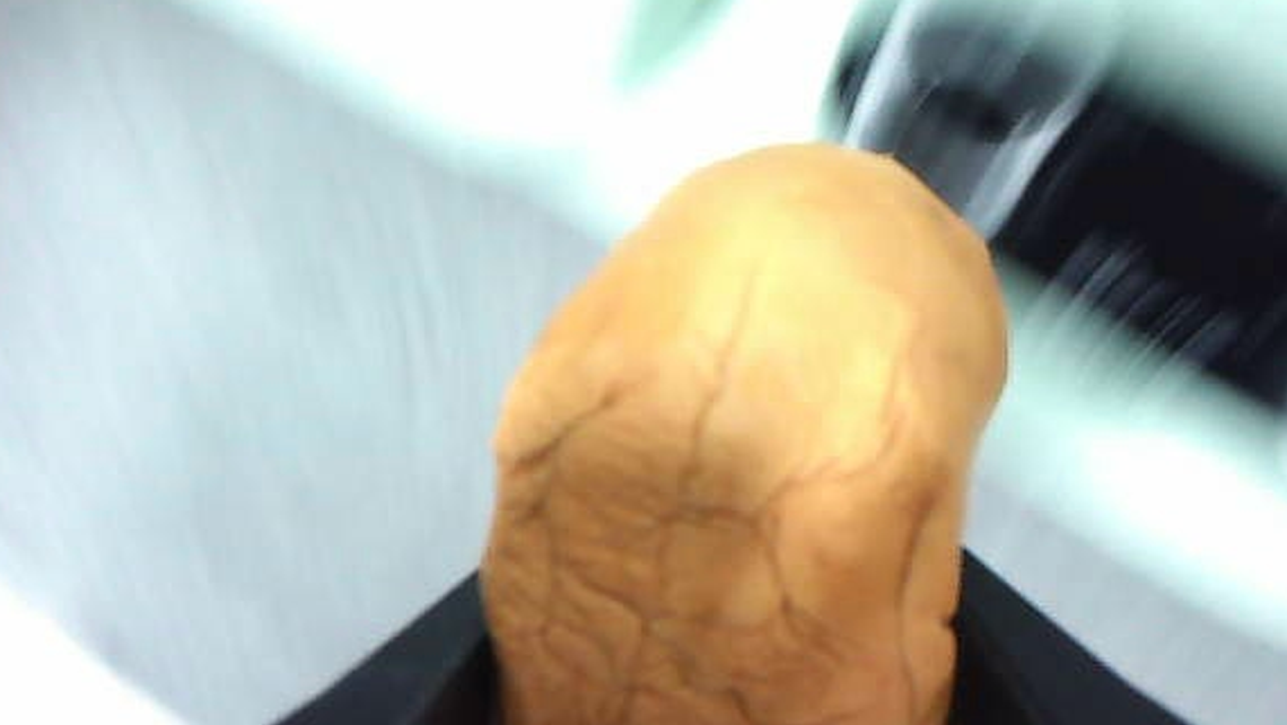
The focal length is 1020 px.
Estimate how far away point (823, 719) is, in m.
0.090
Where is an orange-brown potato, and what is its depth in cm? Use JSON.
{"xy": [743, 421], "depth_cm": 9.0}
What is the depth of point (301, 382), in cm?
28.1
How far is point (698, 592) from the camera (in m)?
0.091
